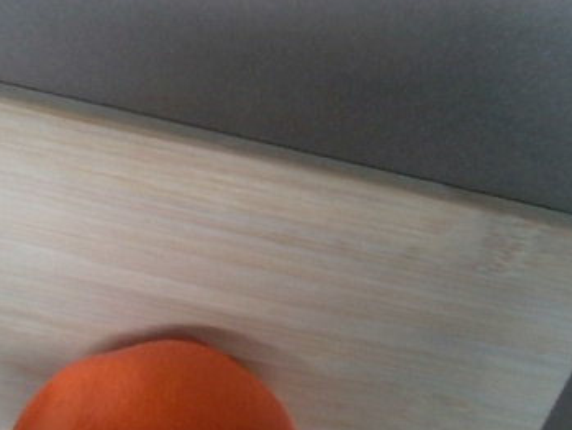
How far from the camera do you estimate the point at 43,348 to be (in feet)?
0.549

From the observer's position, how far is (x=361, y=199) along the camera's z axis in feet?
0.520

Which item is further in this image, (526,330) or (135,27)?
(526,330)

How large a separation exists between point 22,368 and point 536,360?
0.141m

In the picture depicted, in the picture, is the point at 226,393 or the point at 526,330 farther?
the point at 526,330

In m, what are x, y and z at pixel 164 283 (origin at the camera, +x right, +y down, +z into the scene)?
(-0.032, 0.018, 0.163)

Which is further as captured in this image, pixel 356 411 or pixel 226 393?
pixel 356 411

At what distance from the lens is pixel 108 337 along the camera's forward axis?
167 mm

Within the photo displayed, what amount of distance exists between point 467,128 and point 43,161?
0.106m

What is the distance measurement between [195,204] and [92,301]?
39 mm

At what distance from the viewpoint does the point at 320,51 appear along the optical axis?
0.158 meters

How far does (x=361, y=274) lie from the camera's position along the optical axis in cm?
16.6

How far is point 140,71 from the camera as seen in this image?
0.156 meters

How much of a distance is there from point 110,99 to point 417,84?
7.6cm

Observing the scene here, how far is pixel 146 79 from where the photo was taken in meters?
0.157

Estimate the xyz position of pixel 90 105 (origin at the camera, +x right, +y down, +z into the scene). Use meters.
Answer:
(-0.050, -0.028, 0.157)

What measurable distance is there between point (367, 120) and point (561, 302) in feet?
0.224

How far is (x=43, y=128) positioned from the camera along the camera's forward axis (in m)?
0.147

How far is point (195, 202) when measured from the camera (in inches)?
6.13

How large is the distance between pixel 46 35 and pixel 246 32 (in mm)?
49

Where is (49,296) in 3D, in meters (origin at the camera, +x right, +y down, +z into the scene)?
(-0.063, 0.022, 0.162)
